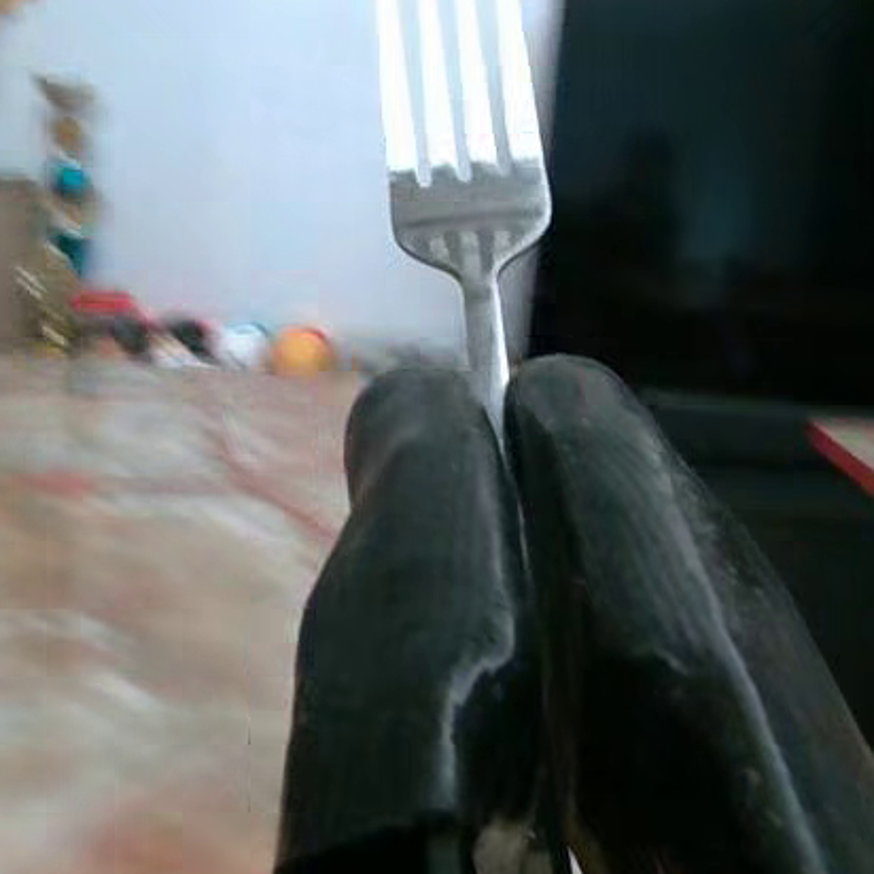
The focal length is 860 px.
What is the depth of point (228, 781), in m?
0.298
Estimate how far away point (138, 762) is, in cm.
30.6
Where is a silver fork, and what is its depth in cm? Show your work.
Pixel: (474, 200)
Endpoints: (391, 198), (546, 185)
Apparent size = sqrt((546 - 391)^2 + (198 - 185)^2) = 156 px
Real size: about 2.1 cm
Depth = focal length * real size / apparent size = 860 * 2.1 / 156 = 11.6 cm
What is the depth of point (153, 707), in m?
0.337
